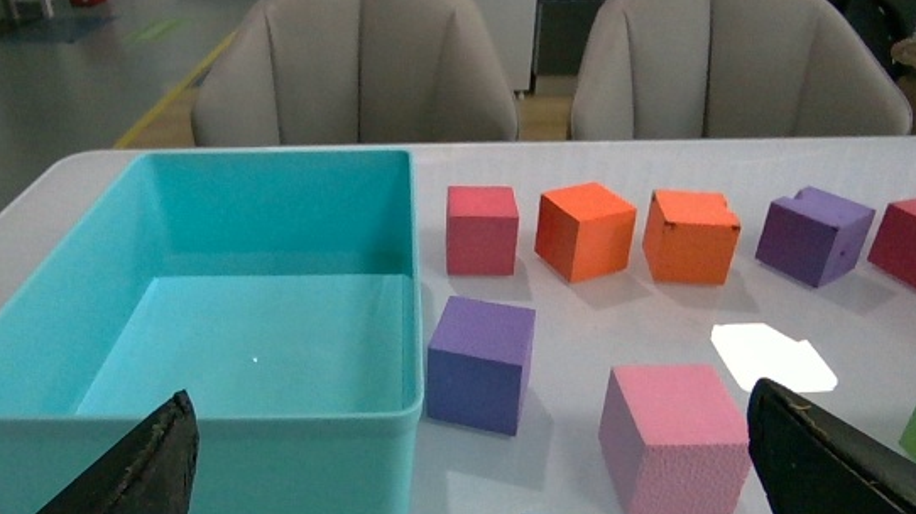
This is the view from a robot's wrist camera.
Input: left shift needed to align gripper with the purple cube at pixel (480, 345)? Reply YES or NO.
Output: NO
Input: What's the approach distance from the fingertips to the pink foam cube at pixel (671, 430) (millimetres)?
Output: around 175 millimetres
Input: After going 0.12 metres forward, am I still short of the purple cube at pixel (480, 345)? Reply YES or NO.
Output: YES
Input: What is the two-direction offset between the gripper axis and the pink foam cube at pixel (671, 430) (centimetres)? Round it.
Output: 14 centimetres right, 19 centimetres down
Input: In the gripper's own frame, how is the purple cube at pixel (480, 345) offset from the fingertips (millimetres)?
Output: 45 millimetres right, 185 millimetres down, 243 millimetres forward
